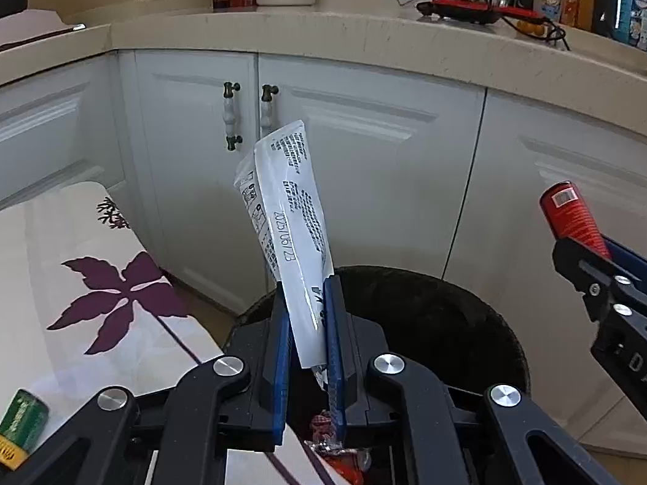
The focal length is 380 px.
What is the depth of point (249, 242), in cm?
74.7
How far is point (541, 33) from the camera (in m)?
0.561
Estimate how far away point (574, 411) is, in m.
0.484
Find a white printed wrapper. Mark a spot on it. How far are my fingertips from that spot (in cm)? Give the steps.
Where the fingertips would meet: pixel (306, 297), depth ≈ 13.1 cm
White printed wrapper: pixel (276, 182), depth ≈ 12.4 cm
Ahead = object depth - fingertip depth = 12.4 - 13.1 = -0.7 cm
Right of the fingertips ≈ -1.0 cm
Down from the fingertips ≈ -4.0 cm
Total distance = √(ahead² + right² + down²) = √((-0.7)² + (-1.0)² + (-4.0)²) = 4.2 cm
